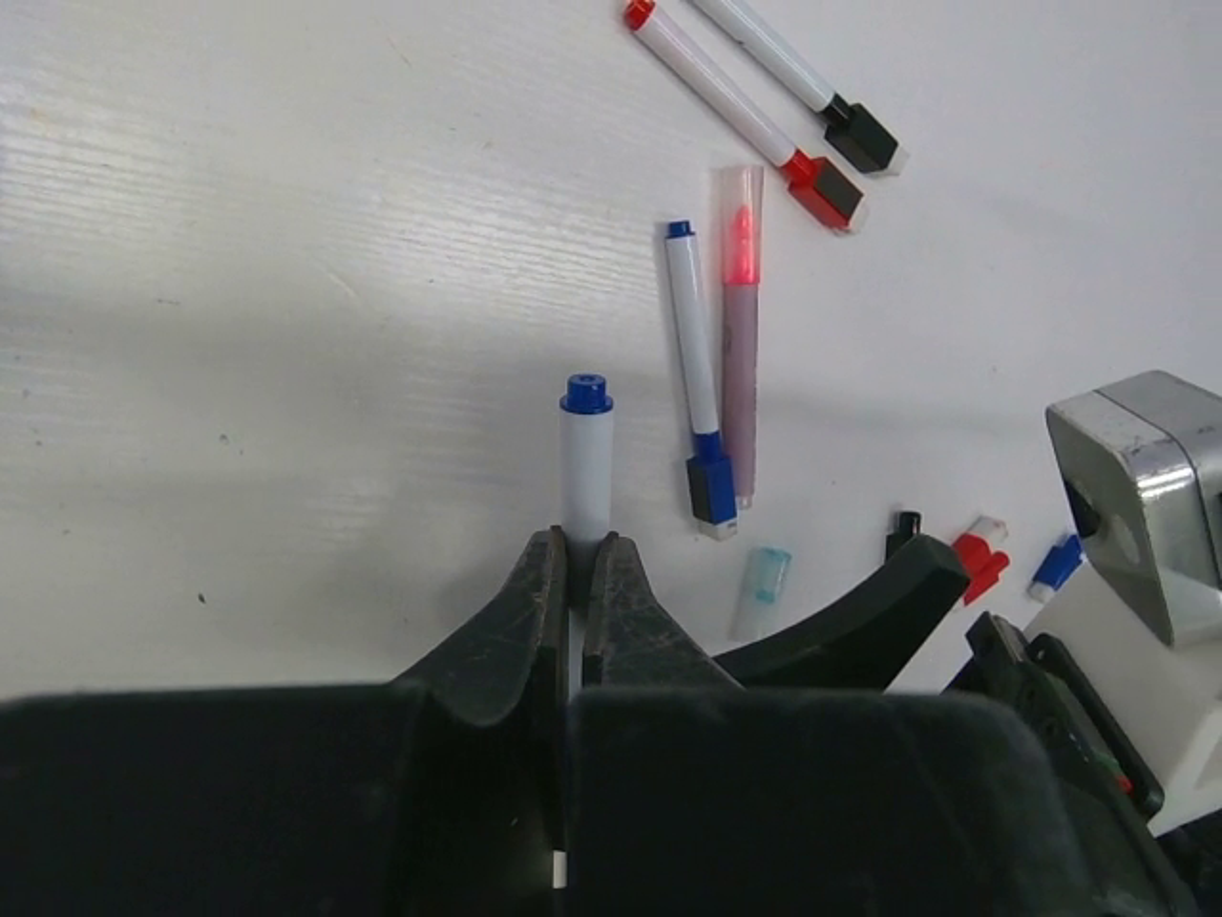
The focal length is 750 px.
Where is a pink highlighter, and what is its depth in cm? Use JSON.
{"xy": [739, 182], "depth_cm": 24.7}
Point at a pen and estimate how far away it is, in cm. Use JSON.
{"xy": [711, 476], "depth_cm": 26.0}
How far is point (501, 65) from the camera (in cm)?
20.8
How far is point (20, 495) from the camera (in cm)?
17.8
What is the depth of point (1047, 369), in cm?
35.5
